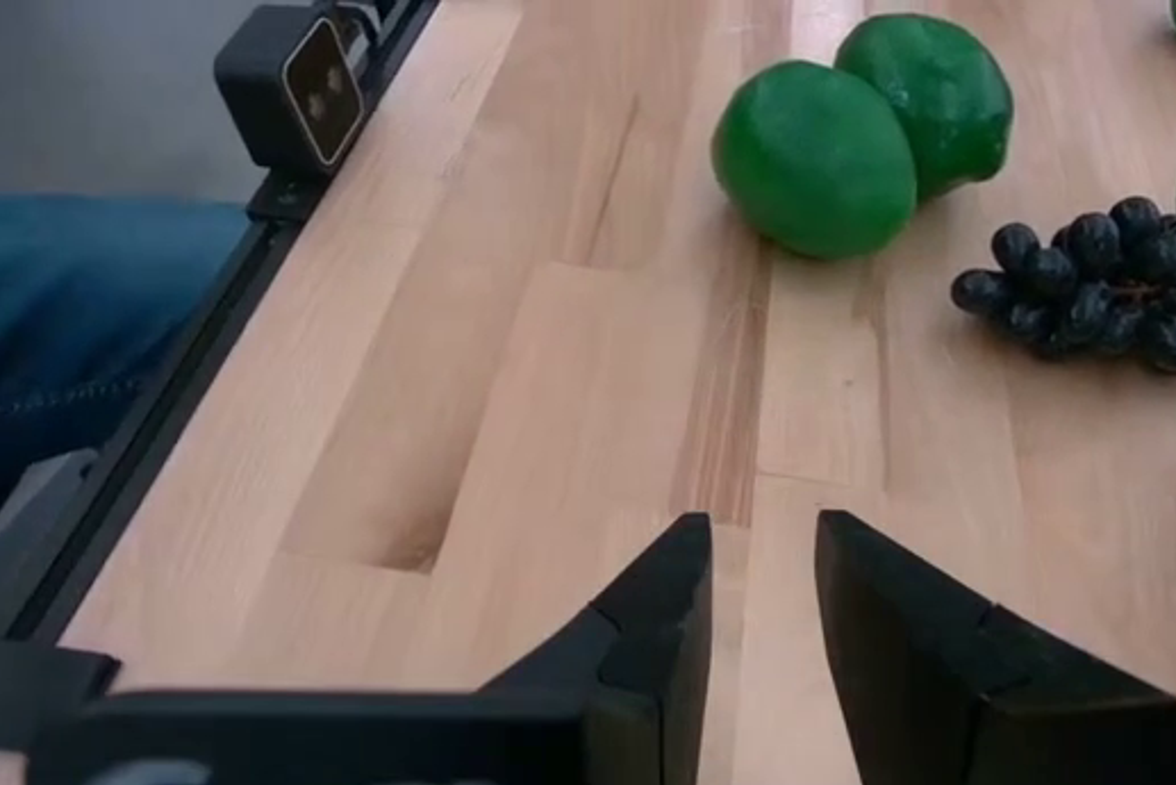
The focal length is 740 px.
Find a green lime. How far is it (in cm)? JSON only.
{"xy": [810, 149], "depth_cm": 26.2}
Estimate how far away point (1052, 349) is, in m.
0.282
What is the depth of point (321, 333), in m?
0.259
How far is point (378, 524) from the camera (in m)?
0.223
